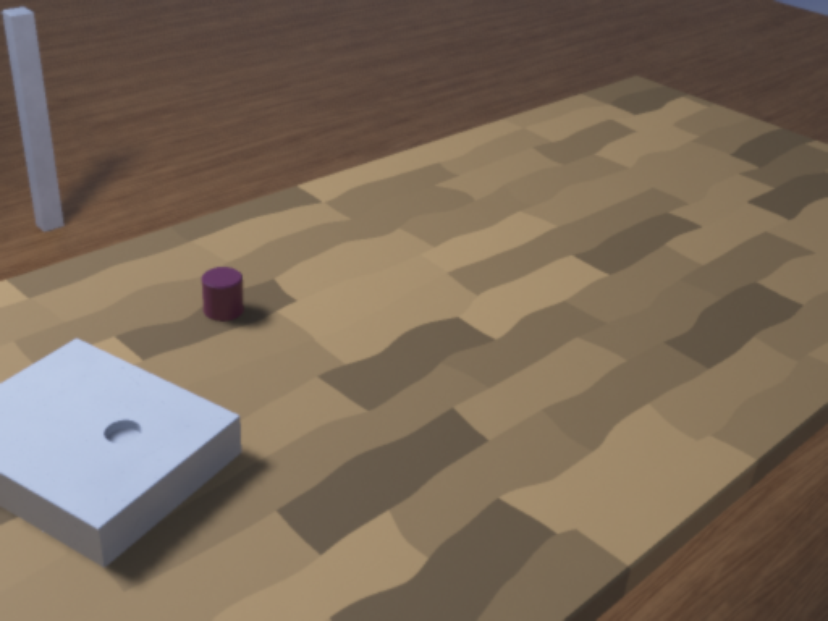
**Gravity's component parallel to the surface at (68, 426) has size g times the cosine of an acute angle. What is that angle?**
90°.

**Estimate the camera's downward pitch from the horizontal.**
33°.

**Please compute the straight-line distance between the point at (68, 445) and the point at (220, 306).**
213 mm.

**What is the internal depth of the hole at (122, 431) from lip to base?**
8 mm.

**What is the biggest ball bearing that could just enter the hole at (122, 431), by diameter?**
25 mm.

